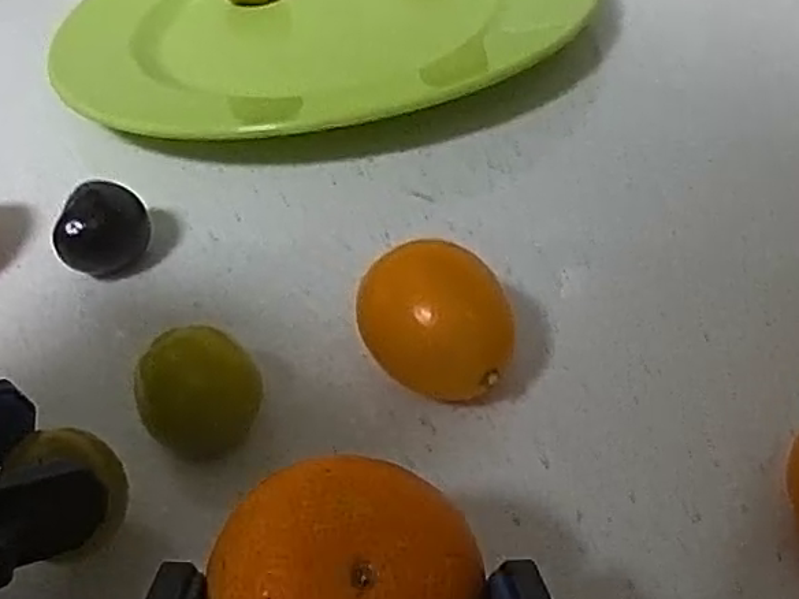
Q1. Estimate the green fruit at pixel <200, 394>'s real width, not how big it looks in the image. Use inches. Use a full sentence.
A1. From the image, the width of the green fruit at pixel <200, 394> is estimated at 1.1 inches.

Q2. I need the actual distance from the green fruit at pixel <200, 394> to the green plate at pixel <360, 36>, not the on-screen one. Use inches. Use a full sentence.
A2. Between the green fruit at pixel <200, 394> and the green plate at pixel <360, 36>, the distance is 7.3 inches.

